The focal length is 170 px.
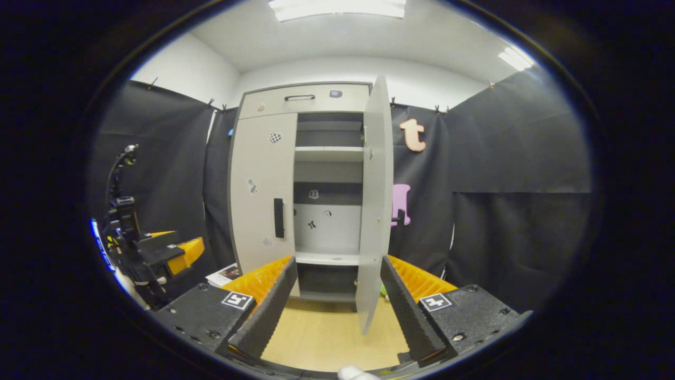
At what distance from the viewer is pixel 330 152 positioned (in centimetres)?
59.7

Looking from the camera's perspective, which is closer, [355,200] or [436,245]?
[355,200]

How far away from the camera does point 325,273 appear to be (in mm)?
806

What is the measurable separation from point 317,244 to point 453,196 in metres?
1.073

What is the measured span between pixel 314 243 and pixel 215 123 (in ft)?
4.184

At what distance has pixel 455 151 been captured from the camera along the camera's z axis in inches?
41.31

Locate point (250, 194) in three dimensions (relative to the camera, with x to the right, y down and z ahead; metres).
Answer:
(-0.310, 0.001, 0.541)

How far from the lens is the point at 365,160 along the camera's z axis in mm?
539

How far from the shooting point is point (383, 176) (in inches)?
12.28

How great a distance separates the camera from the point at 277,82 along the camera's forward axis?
4.121 feet

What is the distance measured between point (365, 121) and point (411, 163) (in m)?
0.724

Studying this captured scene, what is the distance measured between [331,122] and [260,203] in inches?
18.69

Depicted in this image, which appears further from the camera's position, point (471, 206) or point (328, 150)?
point (471, 206)

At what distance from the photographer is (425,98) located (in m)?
1.159

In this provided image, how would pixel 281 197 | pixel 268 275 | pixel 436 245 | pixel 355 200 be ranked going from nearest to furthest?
1. pixel 268 275
2. pixel 281 197
3. pixel 355 200
4. pixel 436 245

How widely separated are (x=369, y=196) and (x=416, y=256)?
990 millimetres

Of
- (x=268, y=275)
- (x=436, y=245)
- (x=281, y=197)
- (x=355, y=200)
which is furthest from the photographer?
(x=436, y=245)

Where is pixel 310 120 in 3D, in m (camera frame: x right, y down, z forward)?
(-0.114, -0.348, 0.633)

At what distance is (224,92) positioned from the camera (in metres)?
1.119

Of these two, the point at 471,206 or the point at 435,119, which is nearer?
the point at 471,206

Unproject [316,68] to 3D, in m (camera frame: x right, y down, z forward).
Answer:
(-0.229, -1.463, 1.264)

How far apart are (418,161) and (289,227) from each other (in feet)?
3.322

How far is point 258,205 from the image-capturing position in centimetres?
54.5
